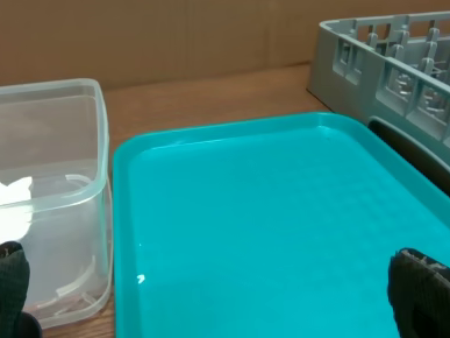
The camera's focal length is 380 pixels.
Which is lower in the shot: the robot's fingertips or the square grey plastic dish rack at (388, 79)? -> The robot's fingertips
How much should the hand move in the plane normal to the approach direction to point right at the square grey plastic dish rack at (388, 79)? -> Right by 0.205 metres and down by 0.067 metres
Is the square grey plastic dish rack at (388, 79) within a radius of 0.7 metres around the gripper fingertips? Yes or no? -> Yes
